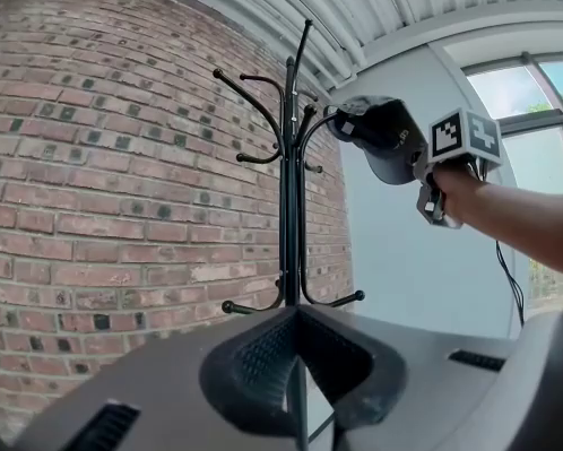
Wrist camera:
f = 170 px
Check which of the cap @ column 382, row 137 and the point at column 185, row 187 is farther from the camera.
the point at column 185, row 187
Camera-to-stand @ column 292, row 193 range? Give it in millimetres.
354 mm
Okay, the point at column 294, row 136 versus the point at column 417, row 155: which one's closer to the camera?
the point at column 417, row 155
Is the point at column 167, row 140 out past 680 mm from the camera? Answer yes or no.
no
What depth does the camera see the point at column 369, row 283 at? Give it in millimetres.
1117 mm
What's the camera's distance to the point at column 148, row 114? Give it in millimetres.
411 mm
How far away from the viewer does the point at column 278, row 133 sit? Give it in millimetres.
362 mm
